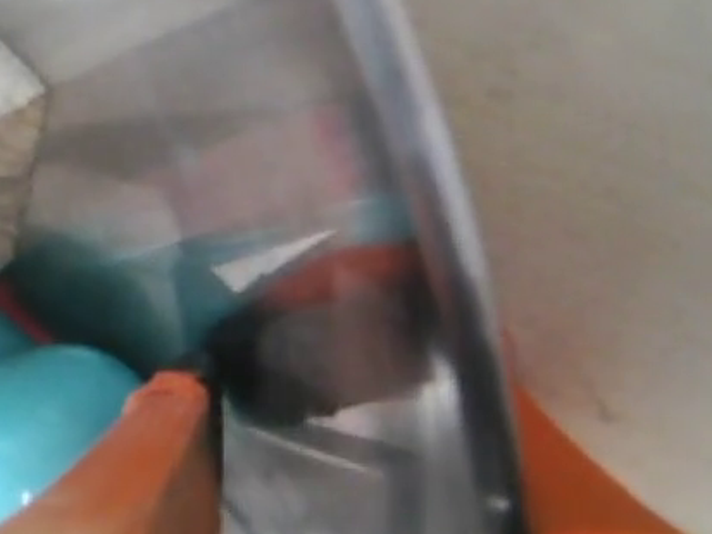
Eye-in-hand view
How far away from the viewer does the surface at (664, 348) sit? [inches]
approximately 4.2 in
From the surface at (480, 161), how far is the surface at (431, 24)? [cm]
approximately 1.8 cm
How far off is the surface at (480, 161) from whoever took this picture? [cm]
approximately 10.9 cm
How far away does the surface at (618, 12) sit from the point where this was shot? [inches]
approximately 3.6 in
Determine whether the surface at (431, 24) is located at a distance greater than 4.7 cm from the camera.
yes
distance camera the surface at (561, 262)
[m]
approximately 0.109 m
